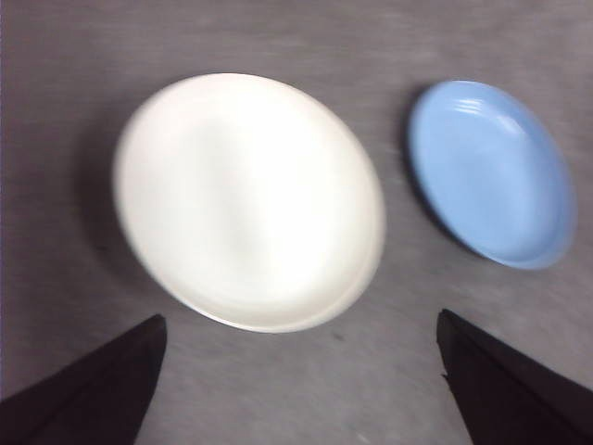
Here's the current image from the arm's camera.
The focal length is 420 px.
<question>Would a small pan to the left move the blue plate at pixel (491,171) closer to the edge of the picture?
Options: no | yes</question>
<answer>yes</answer>
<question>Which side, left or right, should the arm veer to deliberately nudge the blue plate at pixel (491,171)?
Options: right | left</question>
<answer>right</answer>
